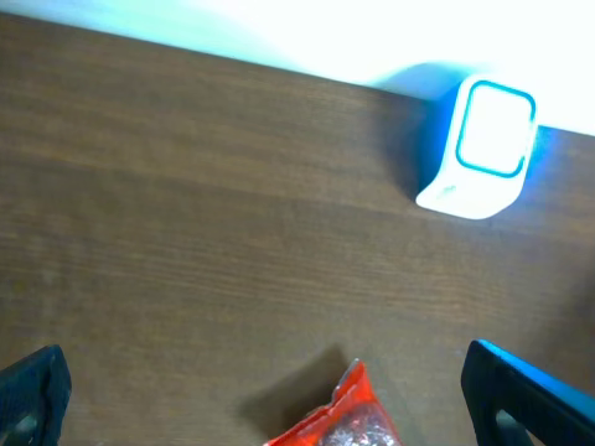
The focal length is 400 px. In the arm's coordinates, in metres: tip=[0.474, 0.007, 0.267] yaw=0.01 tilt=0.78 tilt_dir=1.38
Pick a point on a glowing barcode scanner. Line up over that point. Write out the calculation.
Glowing barcode scanner: pixel (475, 162)
Spot straight below the gripper: (208, 352)
Gap right in the image ≈ 0.243 m
Gap up in the image ≈ 0.177 m
Image right, in the arm's axes = (cos(yaw), sin(yaw)) = (cos(0.01), sin(0.01)) = (1.000, 0.010)
Image up, in the arm's axes = (-sin(yaw), cos(yaw)) = (-0.010, 1.000)
Move = gap right · image right + gap up · image up = 0.243 · (1.000, 0.010) + 0.177 · (-0.010, 1.000) = (0.241, 0.179) m
New position = tip + move = (0.474, 0.007) + (0.241, 0.179) = (0.715, 0.186) m
Length of the move = √(0.241² + 0.179²) = 0.300 m
Lined up before the move (within 0.02 m)? 0.300 ≥ 0.02, so no
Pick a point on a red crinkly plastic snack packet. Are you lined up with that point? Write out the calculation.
Red crinkly plastic snack packet: pixel (348, 423)
Spot straight below the gripper: (208, 352)
Gap right in the image ≈ 0.116 m
Gap up in the image ≈ -0.055 m
Image right, in the arm's axes = (cos(yaw), sin(yaw)) = (cos(0.01), sin(0.01)) = (1.000, 0.010)
Image up, in the arm's axes = (-sin(yaw), cos(yaw)) = (-0.010, 1.000)
Move = gap right · image right + gap up · image up = 0.116 · (1.000, 0.010) + (-0.055) · (-0.010, 1.000) = (0.117, -0.054) m
New position = tip + move = (0.474, 0.007) + (0.117, -0.054) = (0.591, -0.047) m
Length of the move = √(0.117² + (-0.054)²) = 0.129 m
Lined up (within 0.02 m)? 0.129 ≥ 0.02, so no
